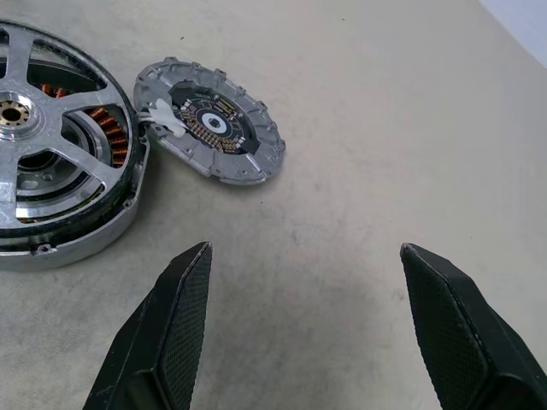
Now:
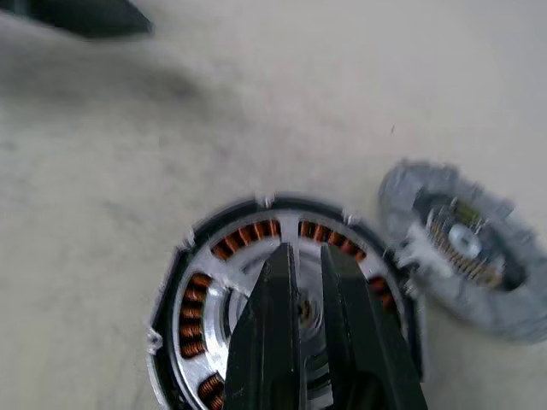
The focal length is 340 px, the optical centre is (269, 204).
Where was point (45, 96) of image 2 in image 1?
out of view
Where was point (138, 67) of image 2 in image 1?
out of view
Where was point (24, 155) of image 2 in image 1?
out of view
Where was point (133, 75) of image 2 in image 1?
out of view
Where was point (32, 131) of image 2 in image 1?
out of view
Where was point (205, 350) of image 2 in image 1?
out of view
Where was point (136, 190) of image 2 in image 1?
out of view
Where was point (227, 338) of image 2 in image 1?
out of view
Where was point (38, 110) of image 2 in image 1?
out of view
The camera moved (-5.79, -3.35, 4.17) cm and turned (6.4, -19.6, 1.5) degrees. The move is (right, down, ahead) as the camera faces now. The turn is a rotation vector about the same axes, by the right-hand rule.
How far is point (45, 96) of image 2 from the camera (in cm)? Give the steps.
Match in image 1: out of view, so can't triangulate
Depth ~ 16.7 cm
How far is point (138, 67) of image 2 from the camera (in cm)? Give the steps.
Match in image 1: out of view, so can't triangulate
Depth ~ 19.2 cm
